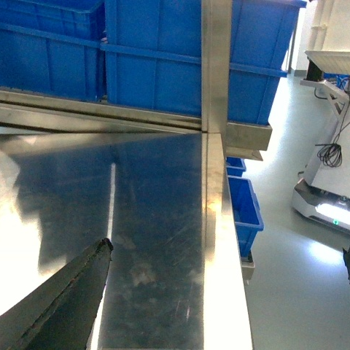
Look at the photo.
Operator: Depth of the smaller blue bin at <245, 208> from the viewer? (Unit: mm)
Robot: 1240 mm
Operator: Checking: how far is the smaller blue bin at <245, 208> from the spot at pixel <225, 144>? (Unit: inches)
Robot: 22.2 in
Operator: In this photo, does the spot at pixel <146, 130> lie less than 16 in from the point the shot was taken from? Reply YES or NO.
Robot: NO
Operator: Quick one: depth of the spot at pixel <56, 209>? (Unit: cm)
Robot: 48.5 cm
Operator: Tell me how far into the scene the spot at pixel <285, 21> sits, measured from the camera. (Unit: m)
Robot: 0.684 m
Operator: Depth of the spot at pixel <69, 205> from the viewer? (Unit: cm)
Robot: 49.5 cm
